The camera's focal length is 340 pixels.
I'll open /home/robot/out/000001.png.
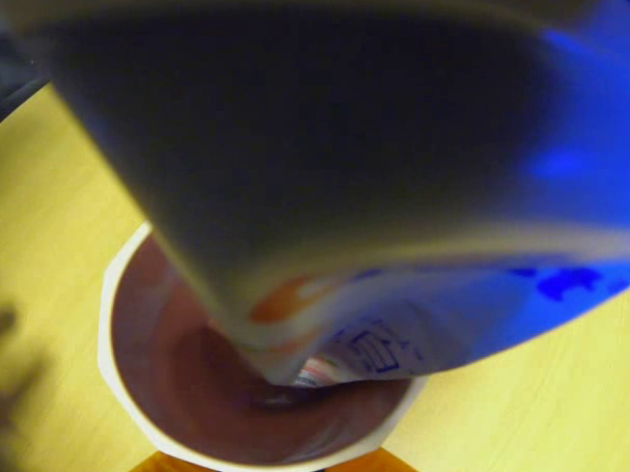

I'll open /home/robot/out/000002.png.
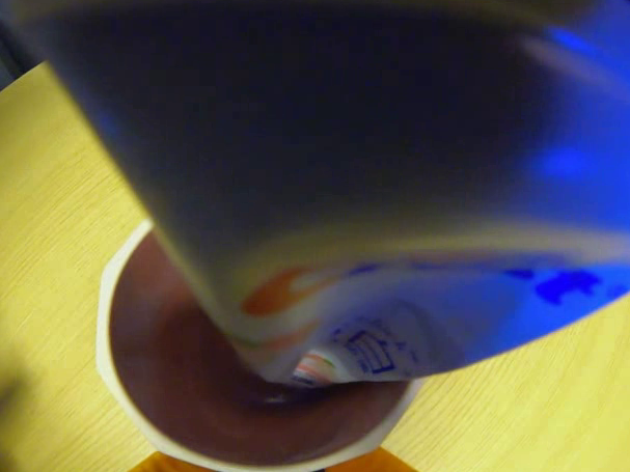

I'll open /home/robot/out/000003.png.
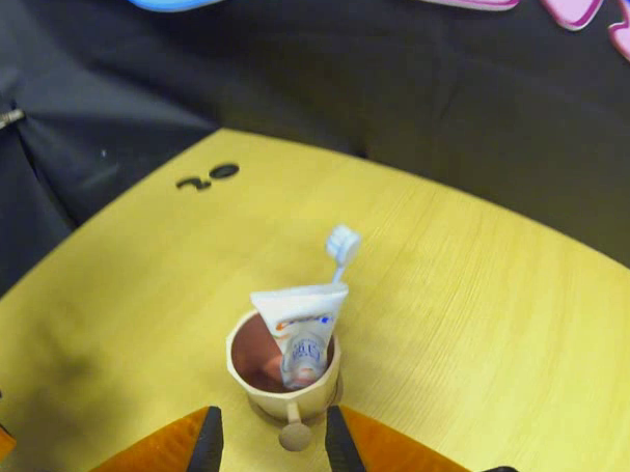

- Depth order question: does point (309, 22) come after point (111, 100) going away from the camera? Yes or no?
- no
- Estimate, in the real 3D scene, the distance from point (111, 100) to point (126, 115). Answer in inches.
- 2.2 inches
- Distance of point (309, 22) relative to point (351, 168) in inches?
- 11.0 inches
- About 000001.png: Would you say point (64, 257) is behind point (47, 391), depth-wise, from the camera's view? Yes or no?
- yes
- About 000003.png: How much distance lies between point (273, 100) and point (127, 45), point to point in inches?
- 12.7 inches
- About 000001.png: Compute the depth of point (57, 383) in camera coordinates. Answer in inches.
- 6.3 inches
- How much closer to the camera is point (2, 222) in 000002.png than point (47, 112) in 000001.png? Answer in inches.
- 5.3 inches
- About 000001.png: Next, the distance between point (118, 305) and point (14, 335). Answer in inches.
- 8.9 inches
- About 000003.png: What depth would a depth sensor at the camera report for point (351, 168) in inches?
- 21.4 inches
